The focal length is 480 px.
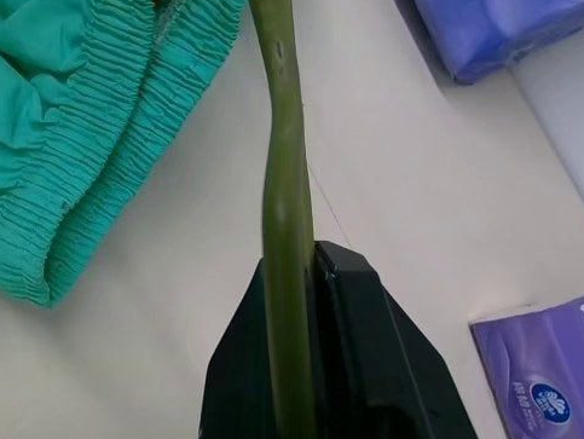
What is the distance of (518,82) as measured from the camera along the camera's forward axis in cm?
57.1

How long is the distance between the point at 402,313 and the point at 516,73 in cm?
57.9

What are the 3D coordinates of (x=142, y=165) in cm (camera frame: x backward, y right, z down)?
(-16.7, -5.3, -2.0)

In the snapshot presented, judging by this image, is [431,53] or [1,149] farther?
[431,53]

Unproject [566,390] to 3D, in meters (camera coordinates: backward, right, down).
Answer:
(-0.322, 0.179, 0.111)

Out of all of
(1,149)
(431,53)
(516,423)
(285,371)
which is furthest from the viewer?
(431,53)

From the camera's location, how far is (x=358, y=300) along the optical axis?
0.071m

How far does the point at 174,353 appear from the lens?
0.207m

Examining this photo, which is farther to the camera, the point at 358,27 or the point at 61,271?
the point at 358,27

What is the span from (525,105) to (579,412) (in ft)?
1.247

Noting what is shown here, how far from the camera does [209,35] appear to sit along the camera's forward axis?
6.20 inches

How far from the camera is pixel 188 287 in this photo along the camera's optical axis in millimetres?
220

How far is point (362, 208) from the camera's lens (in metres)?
0.333

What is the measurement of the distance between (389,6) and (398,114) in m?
0.128

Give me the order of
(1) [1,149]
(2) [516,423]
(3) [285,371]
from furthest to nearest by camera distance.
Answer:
1. (2) [516,423]
2. (1) [1,149]
3. (3) [285,371]

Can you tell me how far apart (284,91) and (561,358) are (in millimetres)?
333

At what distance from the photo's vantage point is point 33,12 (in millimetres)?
165

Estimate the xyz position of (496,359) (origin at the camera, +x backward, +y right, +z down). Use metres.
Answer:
(-0.352, 0.146, 0.101)

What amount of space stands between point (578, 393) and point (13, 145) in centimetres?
35.2

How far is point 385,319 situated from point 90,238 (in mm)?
134

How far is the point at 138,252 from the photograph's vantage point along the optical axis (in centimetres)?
20.7

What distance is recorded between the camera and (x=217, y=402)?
6.1 cm
